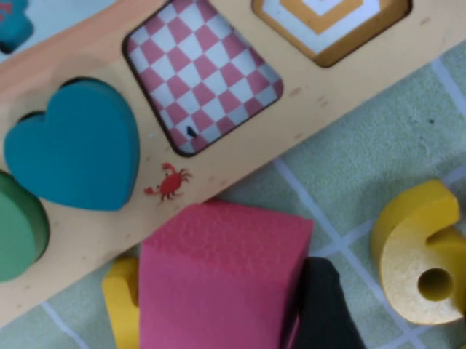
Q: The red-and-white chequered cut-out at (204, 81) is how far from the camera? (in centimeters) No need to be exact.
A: Roughly 12 cm.
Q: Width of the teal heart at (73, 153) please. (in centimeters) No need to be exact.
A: Roughly 4 cm.
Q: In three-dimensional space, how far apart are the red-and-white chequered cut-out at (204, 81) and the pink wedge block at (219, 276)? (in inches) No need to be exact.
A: Roughly 2 in.
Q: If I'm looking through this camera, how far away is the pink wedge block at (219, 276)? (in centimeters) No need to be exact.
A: Roughly 9 cm.
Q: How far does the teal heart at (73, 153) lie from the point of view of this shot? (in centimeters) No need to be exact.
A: Roughly 12 cm.
